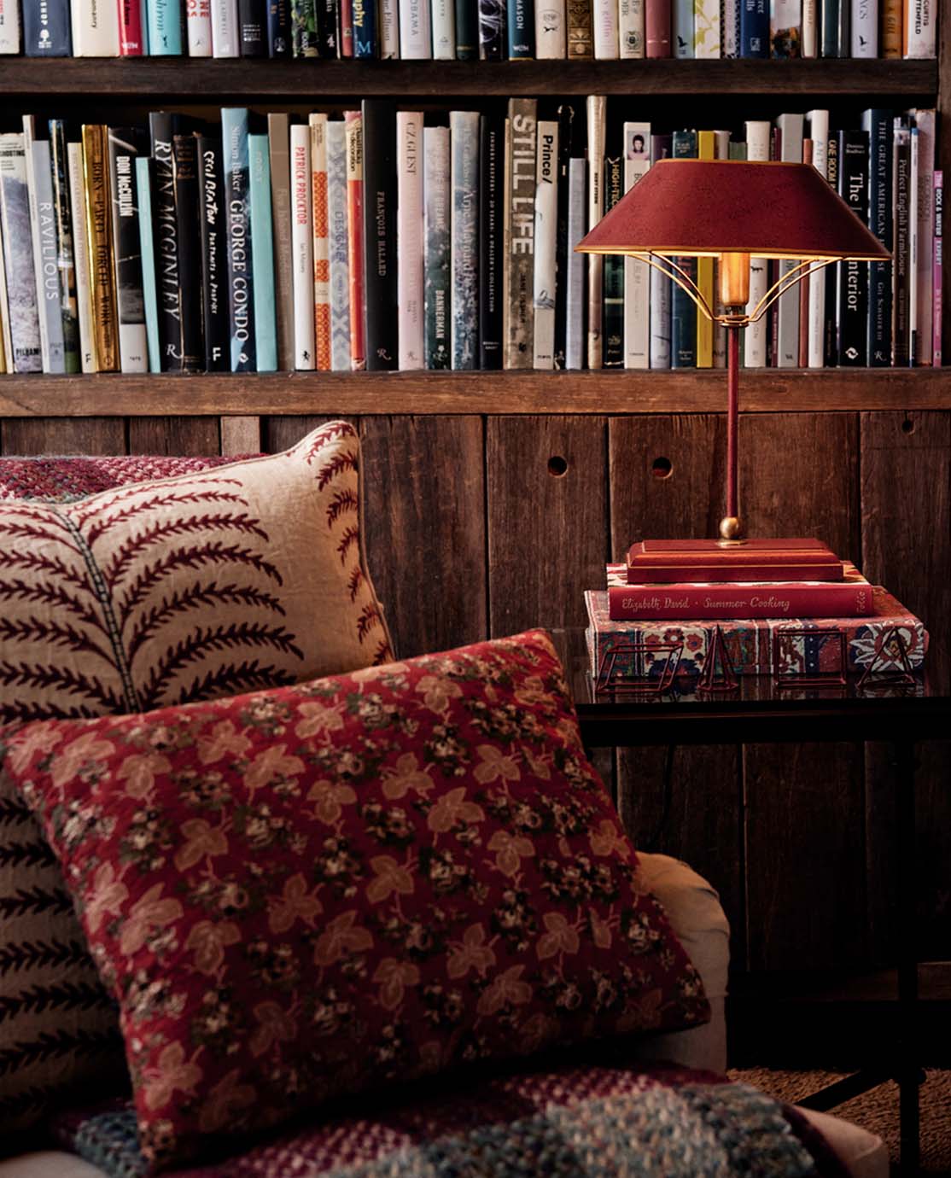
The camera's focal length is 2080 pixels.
### the black book spine @ (381, 233) how wide
[feet] Answer in JSON.
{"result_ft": 0.1}

### the table lamp @ (734, 237) how wide
[feet] Answer in JSON.
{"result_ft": 0.9}

### the red book spine @ (738, 602) how wide
[feet] Answer in JSON.
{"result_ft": 0.1}

### Which of the stack of books on table @ (745, 610) and the black book spine @ (381, 233) is the camera farther from? Answer in JSON.
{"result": "black book spine"}

### Where along the depth axis is the book spine @ (593, 219), counting from the camera, in feet? Answer in JSON.
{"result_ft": 7.1}

### How long does the book @ (756, 640) measure from end to end, in feet? Answer in JSON.
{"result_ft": 1.0}

### What length does the book spine @ (593, 219) have, in feet? Answer in JSON.
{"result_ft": 0.9}

